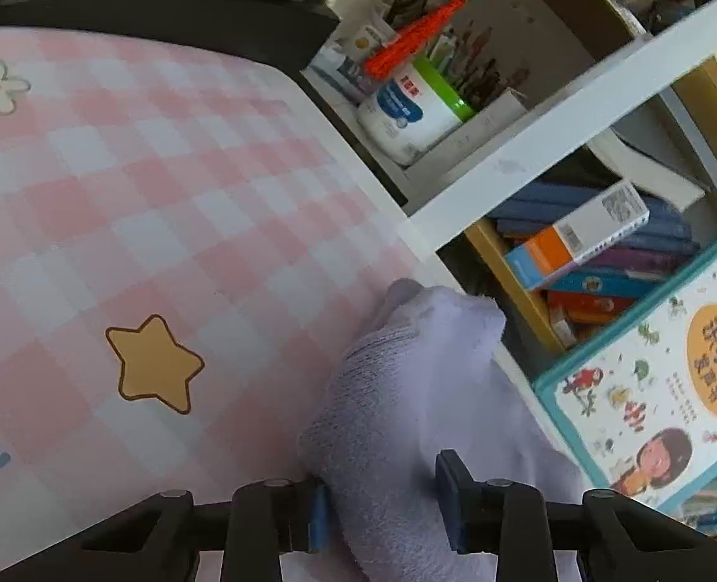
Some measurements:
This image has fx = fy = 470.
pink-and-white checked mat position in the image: 92,215
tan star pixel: 155,364
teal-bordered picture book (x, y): 667,379
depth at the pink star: No pink star in this image.
